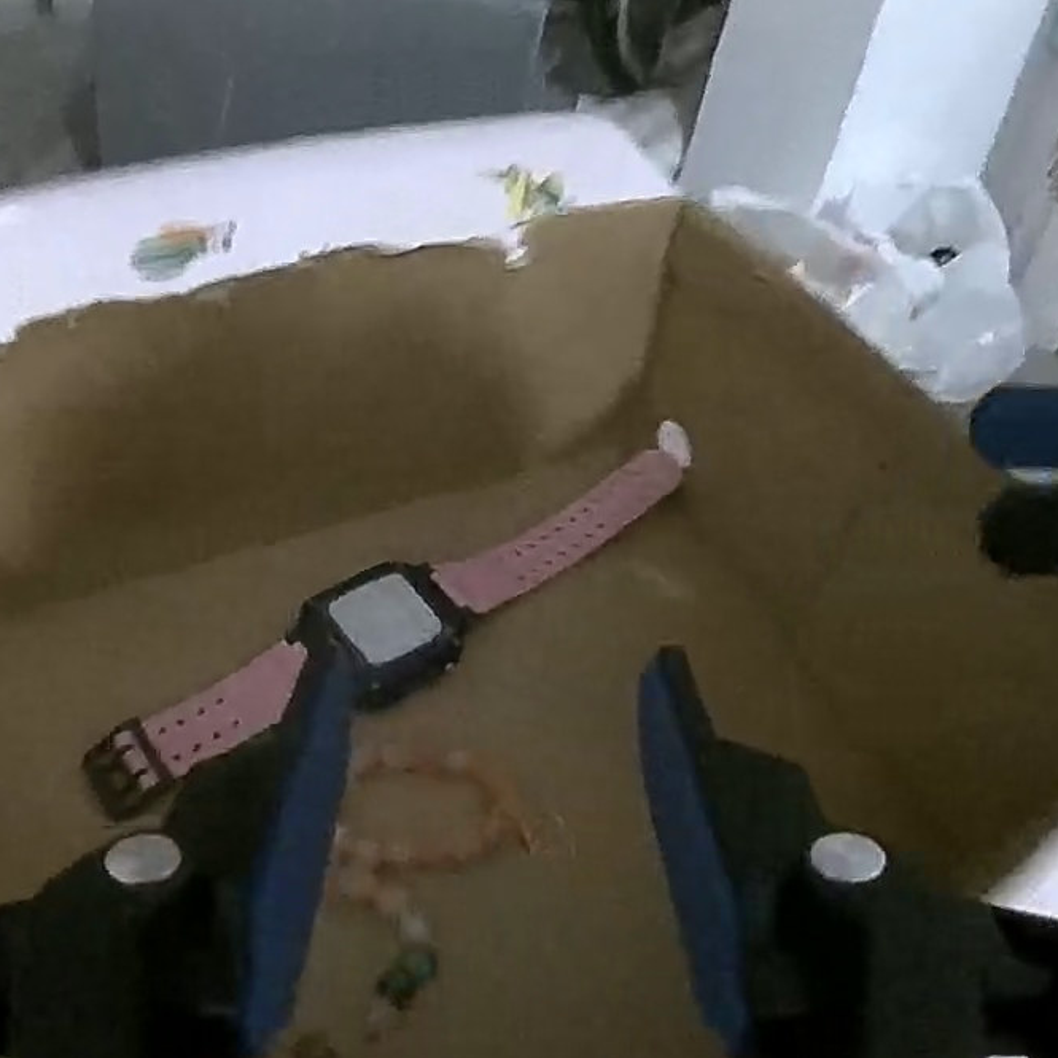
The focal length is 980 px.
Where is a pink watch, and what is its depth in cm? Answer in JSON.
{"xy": [398, 621], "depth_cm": 29.4}
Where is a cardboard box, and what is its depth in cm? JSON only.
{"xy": [62, 527], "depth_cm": 26.4}
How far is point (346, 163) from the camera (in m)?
0.53
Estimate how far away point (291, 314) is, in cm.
26.2
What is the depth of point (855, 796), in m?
0.28
